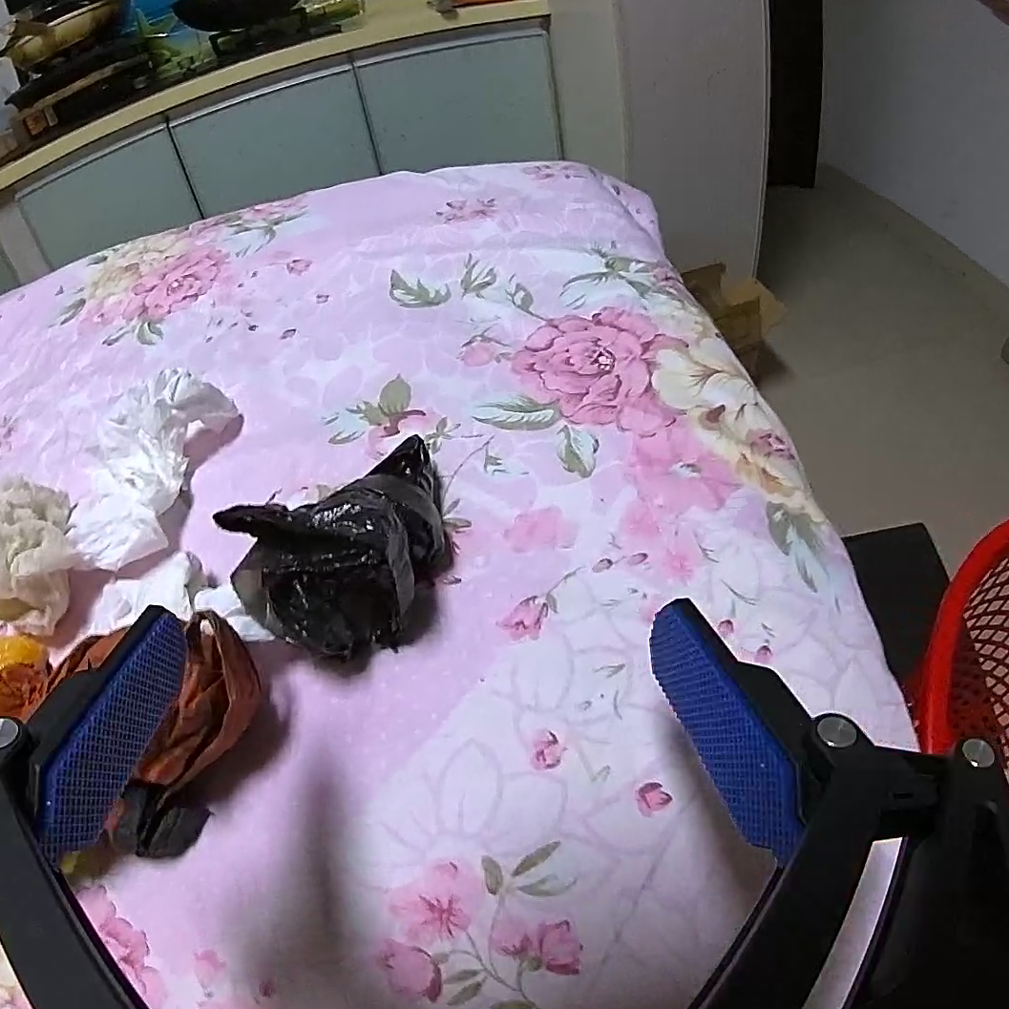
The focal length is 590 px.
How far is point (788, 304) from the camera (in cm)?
129.9
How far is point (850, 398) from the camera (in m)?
1.04
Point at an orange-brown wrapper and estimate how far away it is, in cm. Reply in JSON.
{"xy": [196, 710], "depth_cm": 13.4}
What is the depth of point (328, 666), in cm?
17.4
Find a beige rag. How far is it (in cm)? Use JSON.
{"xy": [17, 539], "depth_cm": 18.9}
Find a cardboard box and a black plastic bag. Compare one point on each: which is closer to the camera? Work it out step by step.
Cardboard box: at (739, 299), depth ~ 95.6 cm
Black plastic bag: at (344, 557), depth ~ 14.9 cm
Depths: 14.9 < 95.6
Answer: black plastic bag
